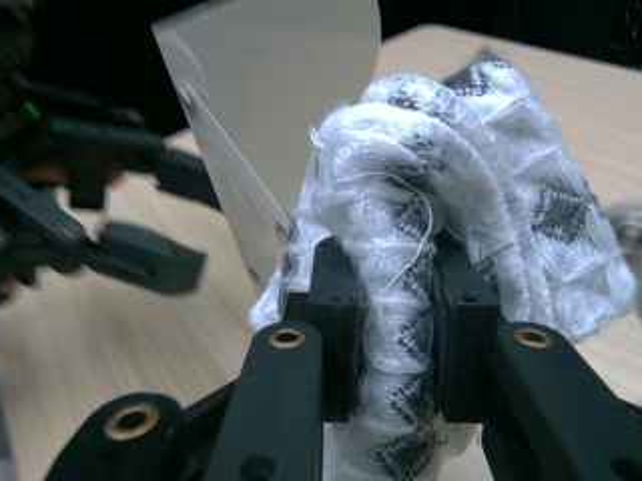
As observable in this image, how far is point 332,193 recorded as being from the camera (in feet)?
0.292

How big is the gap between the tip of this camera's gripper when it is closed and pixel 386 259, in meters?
0.027

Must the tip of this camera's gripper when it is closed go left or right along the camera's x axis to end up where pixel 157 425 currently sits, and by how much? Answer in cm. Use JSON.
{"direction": "left", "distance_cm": 3.6}

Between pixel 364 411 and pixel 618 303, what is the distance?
7.7 centimetres

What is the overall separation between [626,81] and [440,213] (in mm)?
466

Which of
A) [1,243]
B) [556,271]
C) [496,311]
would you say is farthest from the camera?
[1,243]

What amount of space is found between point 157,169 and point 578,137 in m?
0.340

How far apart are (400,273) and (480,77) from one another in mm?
49

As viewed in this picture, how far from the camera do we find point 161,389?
250 millimetres

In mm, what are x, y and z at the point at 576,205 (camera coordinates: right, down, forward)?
(61, -8, 100)

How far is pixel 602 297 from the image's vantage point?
0.108 meters

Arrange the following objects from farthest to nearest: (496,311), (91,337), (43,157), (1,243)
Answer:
(91,337) > (43,157) > (1,243) > (496,311)

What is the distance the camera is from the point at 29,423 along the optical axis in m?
0.248

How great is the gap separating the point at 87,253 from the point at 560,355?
6.19 inches

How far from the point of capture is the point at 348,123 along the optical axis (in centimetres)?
8.8

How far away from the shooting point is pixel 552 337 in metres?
0.068

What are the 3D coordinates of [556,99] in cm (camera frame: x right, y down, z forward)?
(23.2, -13.9, 41.4)

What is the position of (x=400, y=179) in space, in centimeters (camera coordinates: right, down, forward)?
(1.6, -1.2, 8.6)

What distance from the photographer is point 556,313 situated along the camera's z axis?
0.340 feet

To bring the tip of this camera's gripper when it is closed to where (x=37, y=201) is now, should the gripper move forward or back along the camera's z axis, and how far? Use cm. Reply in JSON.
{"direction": "forward", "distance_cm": 5.4}

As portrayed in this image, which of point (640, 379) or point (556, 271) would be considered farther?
point (640, 379)

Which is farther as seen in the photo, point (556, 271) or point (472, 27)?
point (472, 27)

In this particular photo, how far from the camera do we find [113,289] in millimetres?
315

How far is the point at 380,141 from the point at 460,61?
0.491 metres

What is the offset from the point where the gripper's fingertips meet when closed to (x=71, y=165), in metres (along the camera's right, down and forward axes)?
(-0.130, -0.041, 0.094)

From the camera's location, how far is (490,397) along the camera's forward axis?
7.2 cm

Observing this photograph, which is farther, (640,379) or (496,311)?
(640,379)
